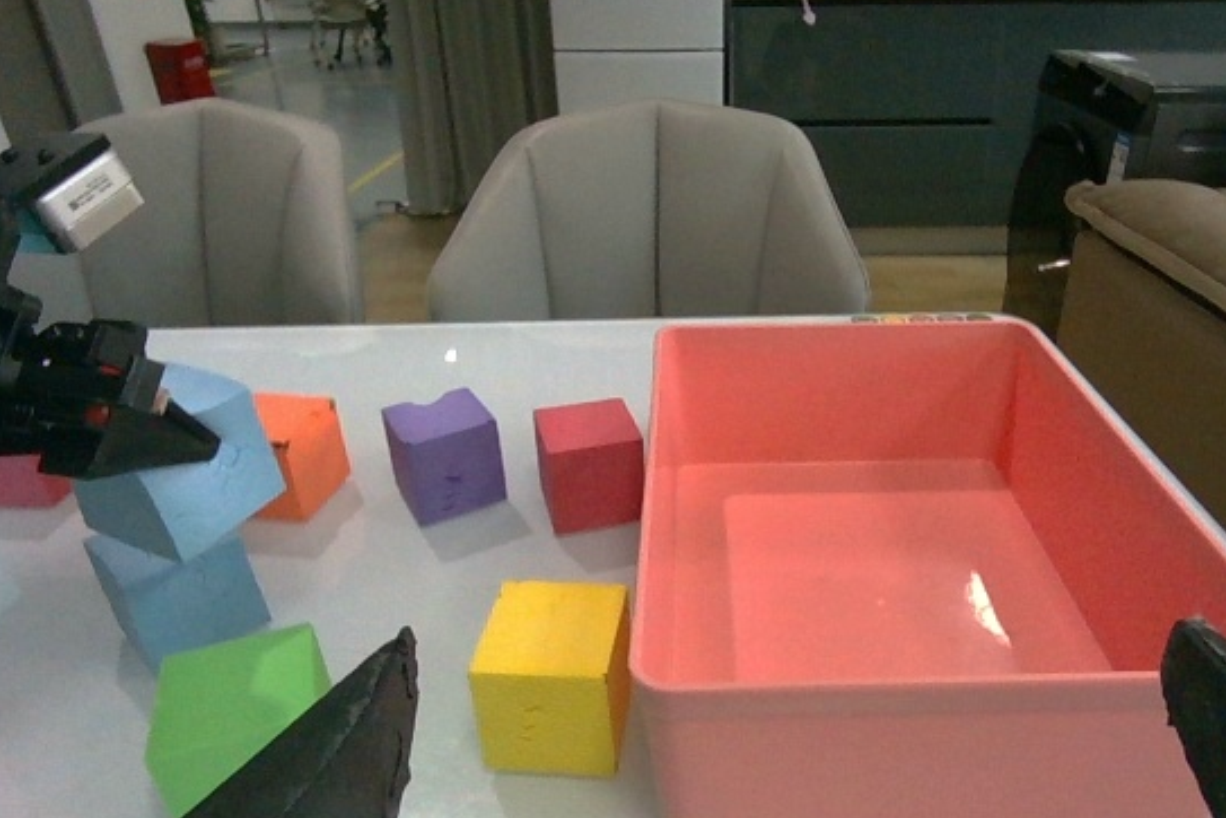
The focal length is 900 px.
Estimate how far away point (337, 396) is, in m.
0.752
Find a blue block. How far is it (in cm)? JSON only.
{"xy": [199, 602], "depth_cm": 45.8}
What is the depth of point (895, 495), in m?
0.599
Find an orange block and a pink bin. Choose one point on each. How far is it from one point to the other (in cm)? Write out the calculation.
Orange block: at (301, 425), depth ≈ 57.3 cm
Pink bin: at (922, 572), depth ≈ 52.9 cm
Gap in the image plane ≈ 39.4 cm
Depth gap = 57.3 - 52.9 = 4.4 cm
Straight-line distance = √(gap in the image plane² + depth gap²) = √(39.4² + 4.4²) = 39.6 cm
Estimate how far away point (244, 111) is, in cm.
101.4
